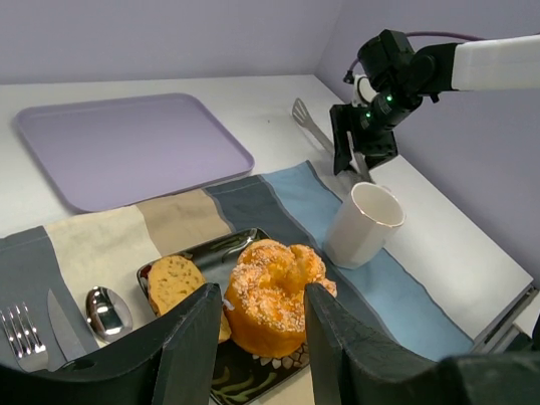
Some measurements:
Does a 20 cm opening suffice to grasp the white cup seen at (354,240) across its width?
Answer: Yep.
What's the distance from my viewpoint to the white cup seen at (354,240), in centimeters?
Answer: 53.2 cm.
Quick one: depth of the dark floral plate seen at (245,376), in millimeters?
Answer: 411 mm.
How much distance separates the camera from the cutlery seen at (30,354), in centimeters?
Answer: 35.9 cm.
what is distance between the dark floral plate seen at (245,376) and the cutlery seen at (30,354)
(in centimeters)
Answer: 20.5 cm.
